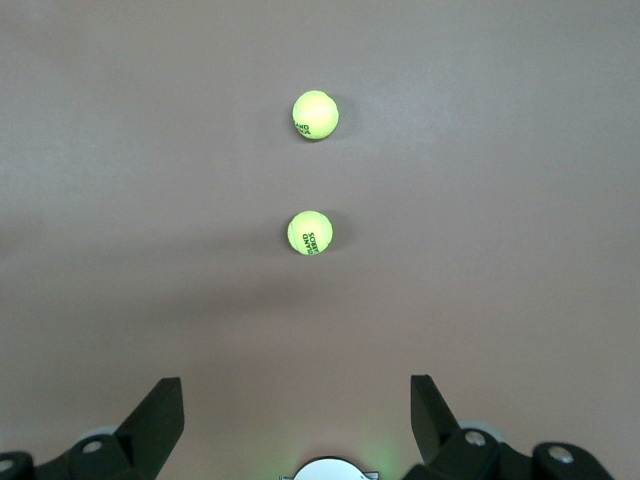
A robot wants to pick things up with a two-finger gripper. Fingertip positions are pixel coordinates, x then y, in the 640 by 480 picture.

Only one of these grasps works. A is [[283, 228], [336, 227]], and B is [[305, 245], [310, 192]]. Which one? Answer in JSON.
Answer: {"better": "A", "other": "finger_hits_object"}

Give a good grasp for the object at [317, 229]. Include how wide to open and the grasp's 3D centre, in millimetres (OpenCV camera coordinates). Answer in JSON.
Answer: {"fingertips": [[283, 223], [337, 239]], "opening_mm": 87, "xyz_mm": [-19, -16, 604]}

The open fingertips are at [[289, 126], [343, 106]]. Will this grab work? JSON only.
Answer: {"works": true}

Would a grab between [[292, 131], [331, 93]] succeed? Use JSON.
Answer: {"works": true}

